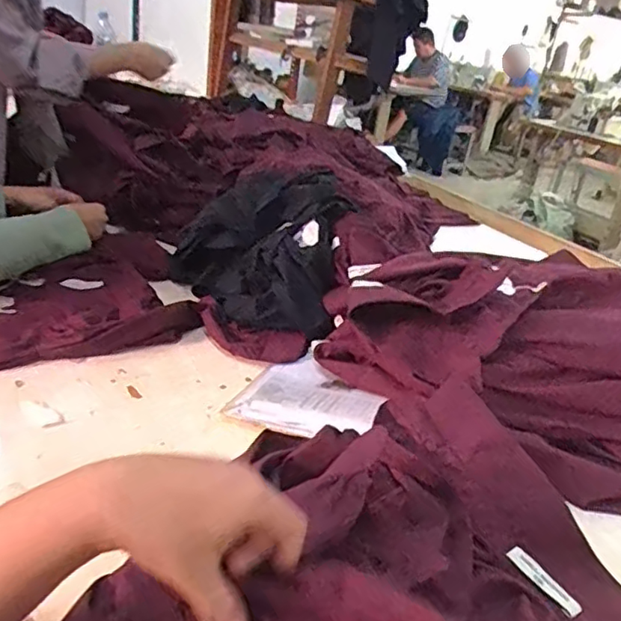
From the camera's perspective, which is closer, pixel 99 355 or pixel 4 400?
pixel 4 400

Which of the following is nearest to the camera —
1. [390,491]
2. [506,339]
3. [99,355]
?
[390,491]

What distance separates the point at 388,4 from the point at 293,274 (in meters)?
1.638

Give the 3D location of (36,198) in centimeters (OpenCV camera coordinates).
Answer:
(-51.6, -21.0, 110.7)

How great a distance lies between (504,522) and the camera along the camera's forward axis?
549 mm

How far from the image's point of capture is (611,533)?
22.54 inches

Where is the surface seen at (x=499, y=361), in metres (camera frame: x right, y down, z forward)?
(0.212, 0.057, 0.660)

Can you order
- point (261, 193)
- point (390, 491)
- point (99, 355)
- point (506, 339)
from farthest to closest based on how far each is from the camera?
point (261, 193) → point (99, 355) → point (506, 339) → point (390, 491)

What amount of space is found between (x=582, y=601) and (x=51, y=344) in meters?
0.630

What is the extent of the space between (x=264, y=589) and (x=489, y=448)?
33.2 cm

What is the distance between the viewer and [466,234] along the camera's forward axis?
1.452 m

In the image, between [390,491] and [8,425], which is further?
[8,425]

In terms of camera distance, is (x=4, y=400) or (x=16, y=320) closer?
(x=4, y=400)

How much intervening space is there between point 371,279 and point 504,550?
35.0 centimetres

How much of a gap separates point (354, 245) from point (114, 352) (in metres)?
0.358

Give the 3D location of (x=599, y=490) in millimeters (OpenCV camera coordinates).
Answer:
(303, 189, 617)

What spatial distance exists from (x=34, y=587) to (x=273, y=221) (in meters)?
0.684

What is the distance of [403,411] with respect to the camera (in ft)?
1.953

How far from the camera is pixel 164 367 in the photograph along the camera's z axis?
74.3 centimetres

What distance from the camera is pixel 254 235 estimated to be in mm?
928

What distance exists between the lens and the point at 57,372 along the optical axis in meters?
0.696

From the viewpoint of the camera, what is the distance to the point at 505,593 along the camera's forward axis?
0.483 meters

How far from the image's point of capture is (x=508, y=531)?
1.786ft
